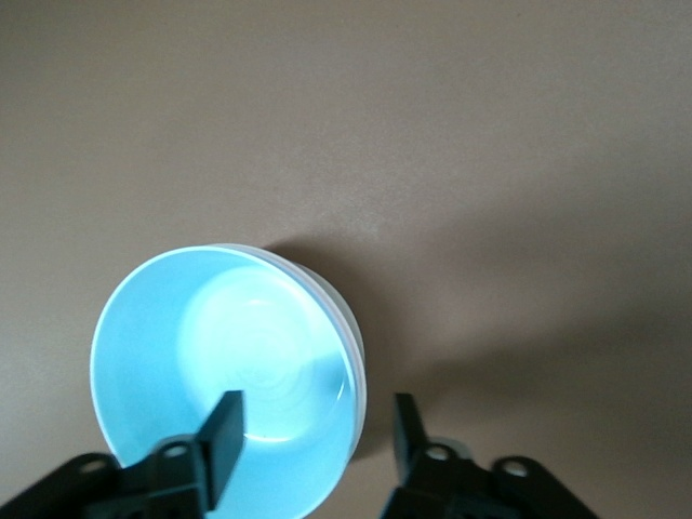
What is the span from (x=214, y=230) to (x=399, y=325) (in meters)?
0.111

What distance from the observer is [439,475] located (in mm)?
105

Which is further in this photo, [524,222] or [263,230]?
[263,230]

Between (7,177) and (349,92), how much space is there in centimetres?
22.9

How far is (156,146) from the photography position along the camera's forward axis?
0.233m

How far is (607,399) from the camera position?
0.180 metres

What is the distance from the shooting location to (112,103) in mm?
239

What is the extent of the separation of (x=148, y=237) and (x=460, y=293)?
0.175m

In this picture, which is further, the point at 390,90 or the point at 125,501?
the point at 390,90

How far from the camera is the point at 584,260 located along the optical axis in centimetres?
17.9

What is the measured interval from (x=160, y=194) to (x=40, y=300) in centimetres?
11.4

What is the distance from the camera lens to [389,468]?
209mm

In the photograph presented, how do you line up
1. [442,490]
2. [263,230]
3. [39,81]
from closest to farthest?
[442,490] < [263,230] < [39,81]

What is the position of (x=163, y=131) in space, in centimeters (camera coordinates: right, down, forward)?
(-10.3, -7.2, 23.1)

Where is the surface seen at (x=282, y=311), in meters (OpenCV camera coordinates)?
(-0.032, 0.024, 0.202)

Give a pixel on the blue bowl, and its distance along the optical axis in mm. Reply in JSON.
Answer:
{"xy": [217, 369], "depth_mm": 212}

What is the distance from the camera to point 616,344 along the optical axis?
178mm

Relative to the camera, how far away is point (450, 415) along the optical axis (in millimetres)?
199
